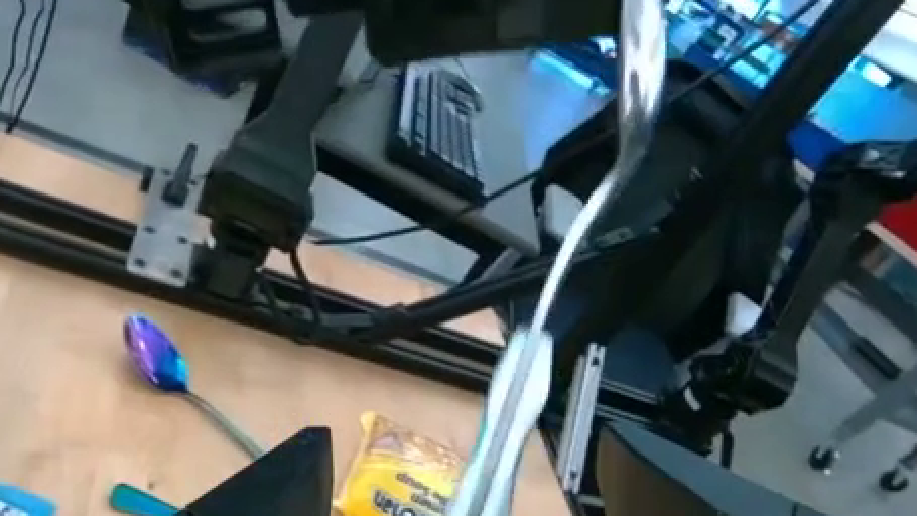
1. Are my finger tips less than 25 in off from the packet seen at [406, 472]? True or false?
true
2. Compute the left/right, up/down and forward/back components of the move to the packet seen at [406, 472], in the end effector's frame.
left: 0.3 in, down: 8.5 in, forward: 13.3 in
